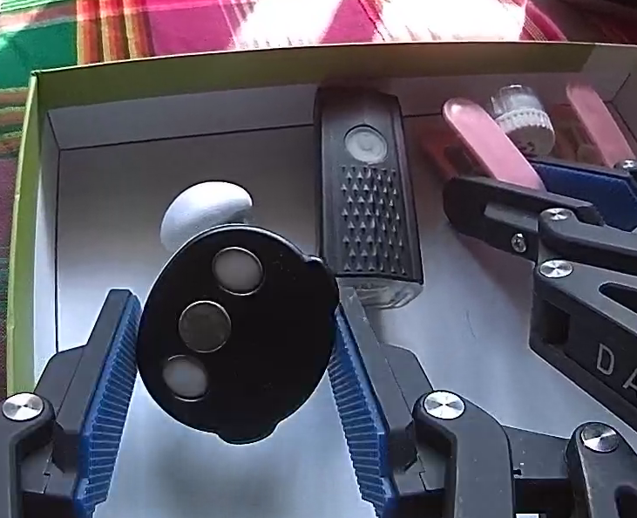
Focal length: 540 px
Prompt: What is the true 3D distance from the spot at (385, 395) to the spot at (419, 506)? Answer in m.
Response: 0.021 meters

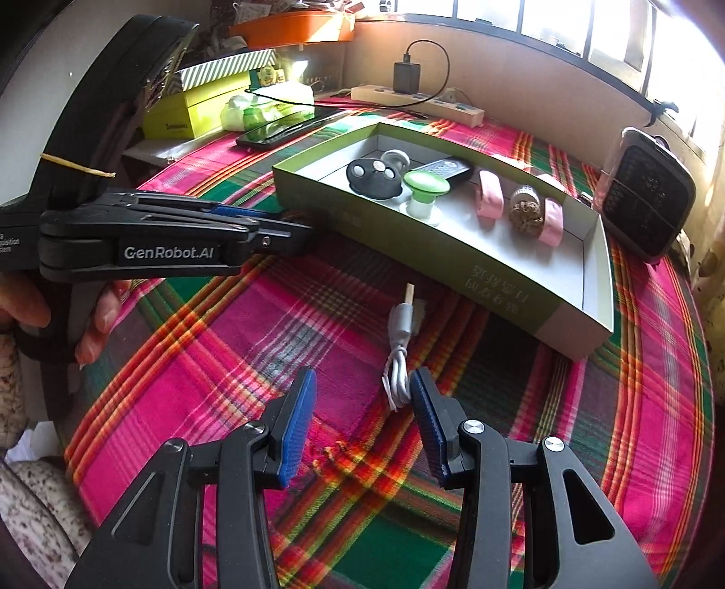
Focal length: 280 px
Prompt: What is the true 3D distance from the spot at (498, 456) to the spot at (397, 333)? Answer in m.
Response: 0.074 meters

